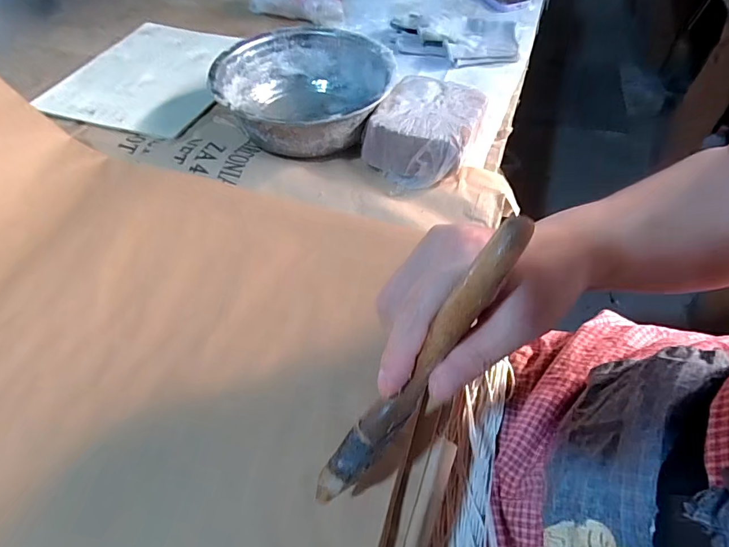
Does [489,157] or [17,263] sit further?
[489,157]

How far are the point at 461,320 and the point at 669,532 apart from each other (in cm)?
18.4

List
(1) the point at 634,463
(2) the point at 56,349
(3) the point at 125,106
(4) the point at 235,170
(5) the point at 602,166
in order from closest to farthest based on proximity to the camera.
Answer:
(1) the point at 634,463, (2) the point at 56,349, (4) the point at 235,170, (3) the point at 125,106, (5) the point at 602,166

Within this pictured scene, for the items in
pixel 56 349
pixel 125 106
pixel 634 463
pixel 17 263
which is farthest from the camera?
pixel 125 106

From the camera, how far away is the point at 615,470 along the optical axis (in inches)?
10.64

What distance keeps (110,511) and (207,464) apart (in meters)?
0.06

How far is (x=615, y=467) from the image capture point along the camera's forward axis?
272mm

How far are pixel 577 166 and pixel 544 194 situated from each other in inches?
6.75

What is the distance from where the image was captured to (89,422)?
29.9cm

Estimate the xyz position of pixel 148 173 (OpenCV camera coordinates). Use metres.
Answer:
(-0.230, -0.107, 0.452)

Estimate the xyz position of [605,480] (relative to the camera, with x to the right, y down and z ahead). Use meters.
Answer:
(0.157, 0.134, 0.274)

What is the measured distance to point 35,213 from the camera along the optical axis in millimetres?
421

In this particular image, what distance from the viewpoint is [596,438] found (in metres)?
0.30

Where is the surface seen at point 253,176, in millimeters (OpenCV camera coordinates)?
(-131, -115, 500)

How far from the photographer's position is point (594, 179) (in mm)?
1630

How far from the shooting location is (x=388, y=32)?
0.73 m

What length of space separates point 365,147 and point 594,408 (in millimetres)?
347

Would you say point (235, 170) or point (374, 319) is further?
point (235, 170)

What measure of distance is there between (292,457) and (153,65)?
659mm

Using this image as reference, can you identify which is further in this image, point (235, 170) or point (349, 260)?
point (235, 170)

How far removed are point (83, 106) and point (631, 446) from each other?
0.74 meters

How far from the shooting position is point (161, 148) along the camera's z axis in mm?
533

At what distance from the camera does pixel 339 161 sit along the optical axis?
518 mm
